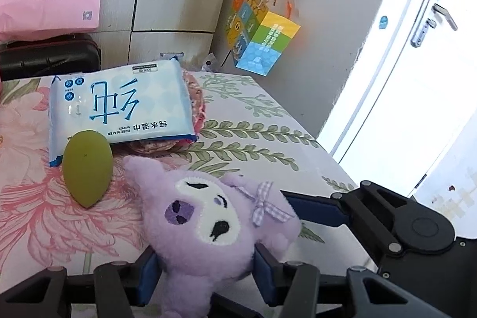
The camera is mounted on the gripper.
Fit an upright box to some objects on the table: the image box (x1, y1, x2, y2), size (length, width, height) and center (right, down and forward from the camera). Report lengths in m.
1. green makeup sponge: [62, 130, 113, 208]; [0.044, 0.037, 0.037]; [-0.109, 0.009, 0.191] m

